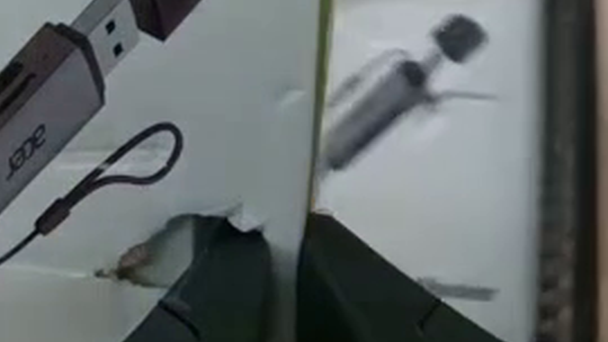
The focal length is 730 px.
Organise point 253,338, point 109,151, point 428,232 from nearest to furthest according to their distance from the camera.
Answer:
1. point 253,338
2. point 109,151
3. point 428,232

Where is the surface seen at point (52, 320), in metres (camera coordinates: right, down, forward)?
(-0.035, 0.021, 0.099)

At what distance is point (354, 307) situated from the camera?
0.08m

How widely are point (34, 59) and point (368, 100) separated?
0.15 metres

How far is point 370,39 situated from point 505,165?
0.06m

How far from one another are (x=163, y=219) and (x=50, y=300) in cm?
2.0

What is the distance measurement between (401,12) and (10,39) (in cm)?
16.9

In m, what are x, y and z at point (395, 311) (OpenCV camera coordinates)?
(0.009, 0.014, 0.077)

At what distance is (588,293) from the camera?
176mm

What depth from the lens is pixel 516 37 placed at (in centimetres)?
22.6

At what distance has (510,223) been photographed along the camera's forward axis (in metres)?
0.21

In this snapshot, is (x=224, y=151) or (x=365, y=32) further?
(x=365, y=32)

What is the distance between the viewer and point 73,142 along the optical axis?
0.09 metres

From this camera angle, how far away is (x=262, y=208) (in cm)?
9.6

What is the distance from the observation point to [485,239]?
0.21 metres

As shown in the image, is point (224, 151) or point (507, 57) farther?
point (507, 57)

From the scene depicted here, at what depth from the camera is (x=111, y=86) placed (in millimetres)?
92

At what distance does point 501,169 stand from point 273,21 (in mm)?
139

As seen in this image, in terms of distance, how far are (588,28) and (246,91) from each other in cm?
12.7

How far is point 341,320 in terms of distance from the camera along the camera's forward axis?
0.08 metres

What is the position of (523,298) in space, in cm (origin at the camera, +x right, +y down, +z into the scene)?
(5.7, 3.3, 20.3)

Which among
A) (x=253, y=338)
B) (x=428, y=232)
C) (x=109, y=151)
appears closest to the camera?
(x=253, y=338)

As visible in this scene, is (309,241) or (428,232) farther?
(428,232)
